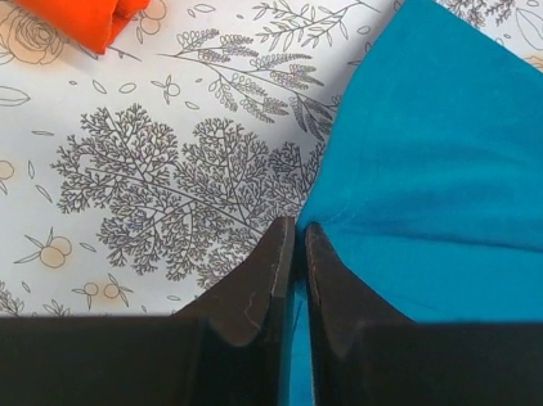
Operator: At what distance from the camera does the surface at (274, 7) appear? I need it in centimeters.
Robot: 22.8 cm
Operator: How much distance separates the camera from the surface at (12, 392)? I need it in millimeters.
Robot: 32 mm
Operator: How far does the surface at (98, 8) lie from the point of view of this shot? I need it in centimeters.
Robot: 19.3 cm
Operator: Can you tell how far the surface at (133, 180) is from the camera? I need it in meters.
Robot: 0.233 m
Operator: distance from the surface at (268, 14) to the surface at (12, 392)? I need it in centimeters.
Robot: 22.0 cm
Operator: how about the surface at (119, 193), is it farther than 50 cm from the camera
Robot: No
